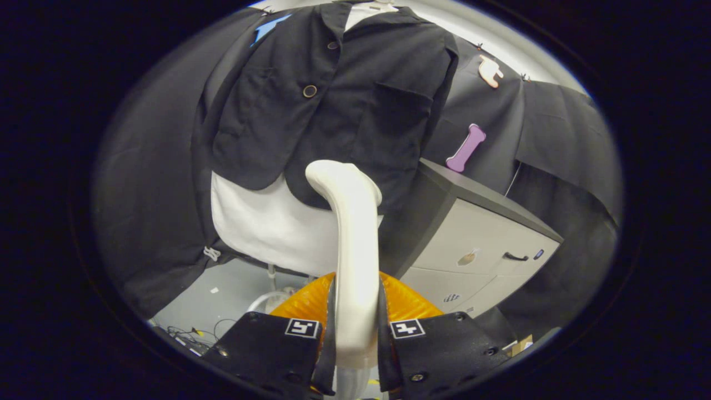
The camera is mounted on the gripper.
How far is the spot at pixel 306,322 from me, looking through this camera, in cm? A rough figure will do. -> That's 6cm.
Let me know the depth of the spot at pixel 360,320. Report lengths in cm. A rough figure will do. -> About 8cm.
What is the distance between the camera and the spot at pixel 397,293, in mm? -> Close to 97mm.
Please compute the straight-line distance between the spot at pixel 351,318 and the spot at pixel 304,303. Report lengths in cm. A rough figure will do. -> Looks like 3cm.
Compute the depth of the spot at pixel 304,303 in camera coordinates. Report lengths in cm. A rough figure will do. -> About 8cm.
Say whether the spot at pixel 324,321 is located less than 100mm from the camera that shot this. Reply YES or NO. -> YES
